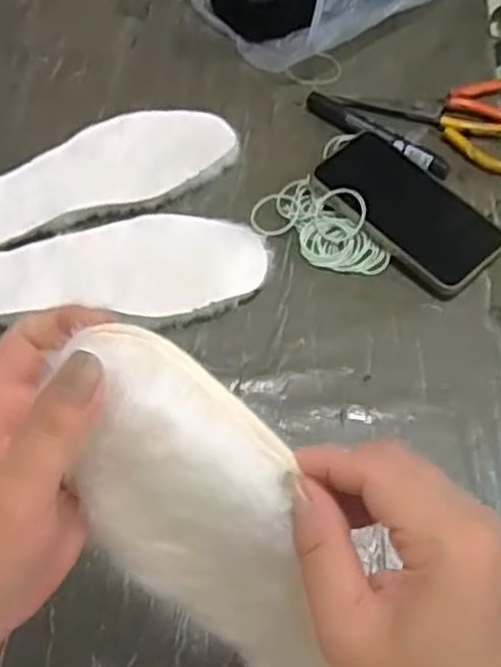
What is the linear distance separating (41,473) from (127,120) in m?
0.470

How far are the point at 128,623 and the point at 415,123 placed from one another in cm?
48.7

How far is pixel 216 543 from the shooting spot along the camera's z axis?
0.270 meters

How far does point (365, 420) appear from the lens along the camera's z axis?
1.705 feet

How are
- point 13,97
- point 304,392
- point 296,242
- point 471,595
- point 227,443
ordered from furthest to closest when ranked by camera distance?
1. point 13,97
2. point 296,242
3. point 304,392
4. point 227,443
5. point 471,595

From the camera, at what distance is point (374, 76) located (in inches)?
27.65

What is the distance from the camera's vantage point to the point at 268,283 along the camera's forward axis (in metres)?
0.583

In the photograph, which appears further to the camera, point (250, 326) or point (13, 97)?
point (13, 97)

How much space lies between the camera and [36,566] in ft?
0.884

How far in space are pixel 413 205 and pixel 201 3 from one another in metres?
0.318

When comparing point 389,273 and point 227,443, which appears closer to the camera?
point 227,443

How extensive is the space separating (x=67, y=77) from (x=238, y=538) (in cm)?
57.7

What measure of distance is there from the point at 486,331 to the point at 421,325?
4.8 centimetres

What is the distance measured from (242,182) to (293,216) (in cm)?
5.9

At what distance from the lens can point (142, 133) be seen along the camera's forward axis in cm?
64.4

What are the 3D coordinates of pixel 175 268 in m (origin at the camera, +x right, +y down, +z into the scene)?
(-0.059, -0.048, 0.569)

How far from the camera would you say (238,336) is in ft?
1.835

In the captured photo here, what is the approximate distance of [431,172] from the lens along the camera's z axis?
0.631 meters

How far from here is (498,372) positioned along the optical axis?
0.534 metres

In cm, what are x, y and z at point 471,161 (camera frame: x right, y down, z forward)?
(18.8, -14.2, 64.1)

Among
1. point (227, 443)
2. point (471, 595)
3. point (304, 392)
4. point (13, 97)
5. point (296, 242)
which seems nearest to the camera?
point (471, 595)

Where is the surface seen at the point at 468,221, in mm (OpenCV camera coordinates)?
(172, -85, 586)

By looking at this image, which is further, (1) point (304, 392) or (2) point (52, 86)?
(2) point (52, 86)
